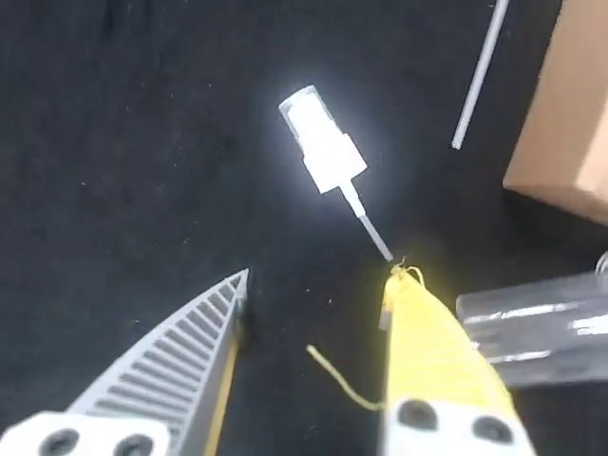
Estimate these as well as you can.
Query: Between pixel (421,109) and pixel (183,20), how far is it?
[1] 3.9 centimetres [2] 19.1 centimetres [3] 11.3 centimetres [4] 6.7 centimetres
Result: [3] 11.3 centimetres
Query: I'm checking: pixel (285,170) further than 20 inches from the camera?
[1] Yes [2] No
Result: [2] No
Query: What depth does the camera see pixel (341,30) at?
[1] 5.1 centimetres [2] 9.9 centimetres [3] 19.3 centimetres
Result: [3] 19.3 centimetres
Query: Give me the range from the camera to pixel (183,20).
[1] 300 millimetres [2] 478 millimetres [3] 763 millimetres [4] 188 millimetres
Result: [4] 188 millimetres
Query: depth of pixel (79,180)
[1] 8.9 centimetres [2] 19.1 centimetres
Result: [2] 19.1 centimetres
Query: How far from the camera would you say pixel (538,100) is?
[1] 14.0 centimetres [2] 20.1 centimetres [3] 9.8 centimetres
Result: [2] 20.1 centimetres
